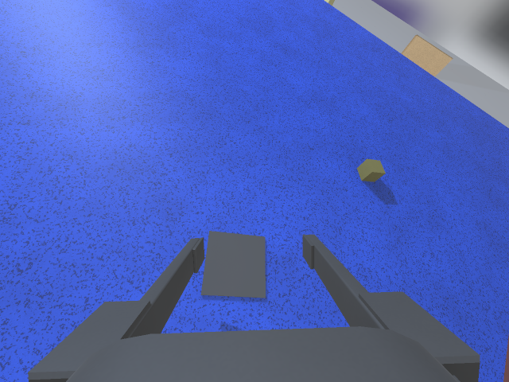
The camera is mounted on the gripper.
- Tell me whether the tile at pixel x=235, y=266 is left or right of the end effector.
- Confirmed: left.
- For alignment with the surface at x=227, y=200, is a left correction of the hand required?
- Yes
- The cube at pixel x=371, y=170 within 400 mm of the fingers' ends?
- Yes
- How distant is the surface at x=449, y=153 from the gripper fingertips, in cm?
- 41.3 cm.
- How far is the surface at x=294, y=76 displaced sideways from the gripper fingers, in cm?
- Probably 7.3 cm to the right.
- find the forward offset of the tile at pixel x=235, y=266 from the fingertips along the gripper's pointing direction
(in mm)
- 25 mm in the pointing direction.
